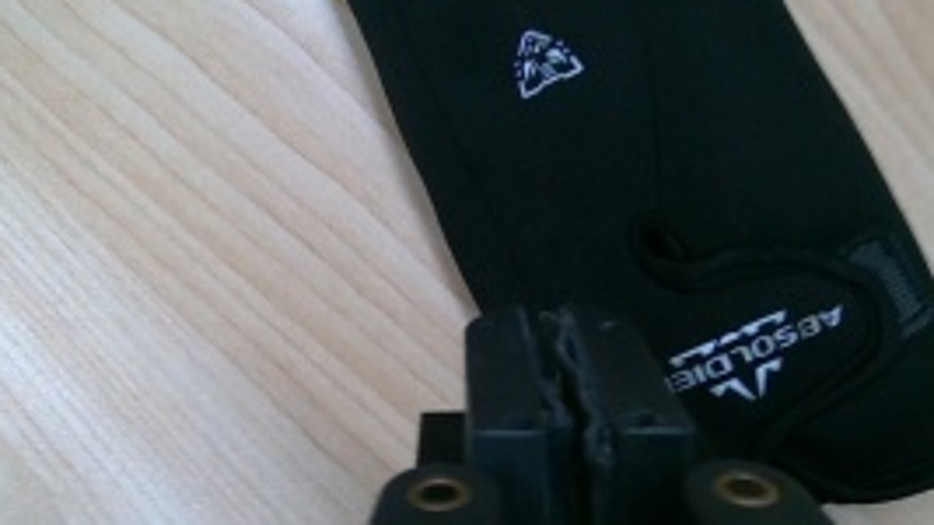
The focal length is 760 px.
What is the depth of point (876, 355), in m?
0.174
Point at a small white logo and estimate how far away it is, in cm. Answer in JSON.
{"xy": [547, 61], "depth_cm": 17.1}
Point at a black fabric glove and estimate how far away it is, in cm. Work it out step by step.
Pixel: (652, 180)
Opposite edges: (461, 271), (827, 88)
Apparent span = sqrt((827 - 461)^2 + (271 - 88)^2) = 409 px
Actual span ≈ 10.0 cm
Depth = focal length * actual span / apparent span = 760 * 10.0 / 409 = 18.6 cm
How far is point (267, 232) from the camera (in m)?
0.169
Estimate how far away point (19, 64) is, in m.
0.165
